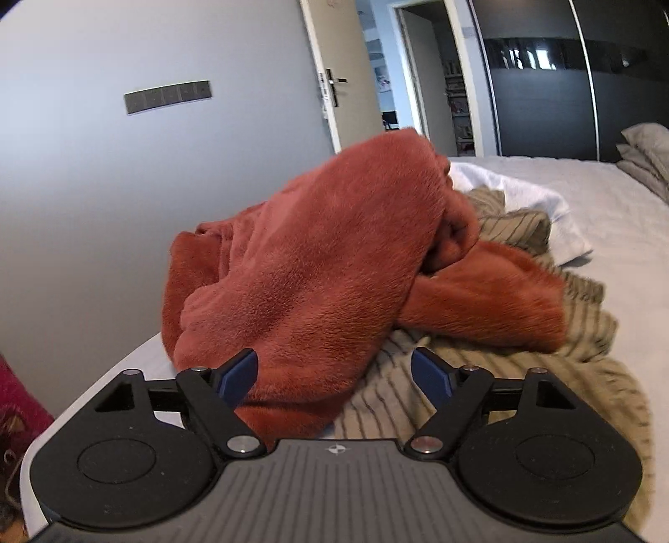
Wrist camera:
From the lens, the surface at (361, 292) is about 18 cm away.
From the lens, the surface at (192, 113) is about 103 cm away.
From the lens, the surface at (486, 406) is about 8 cm away.
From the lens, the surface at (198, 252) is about 27 cm away.
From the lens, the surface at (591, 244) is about 35 cm away.
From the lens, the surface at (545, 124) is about 156 cm away.
